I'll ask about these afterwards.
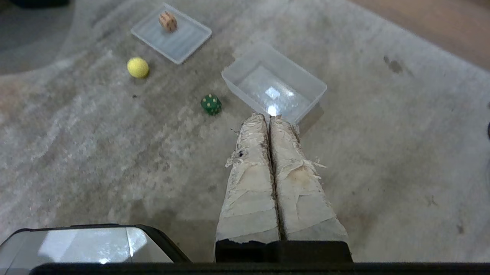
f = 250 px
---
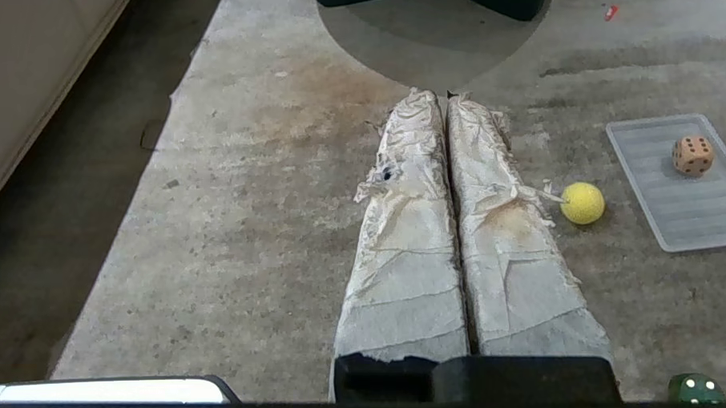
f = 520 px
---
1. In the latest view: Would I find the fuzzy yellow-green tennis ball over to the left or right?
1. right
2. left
1
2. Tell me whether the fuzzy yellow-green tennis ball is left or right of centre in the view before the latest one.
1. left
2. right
1
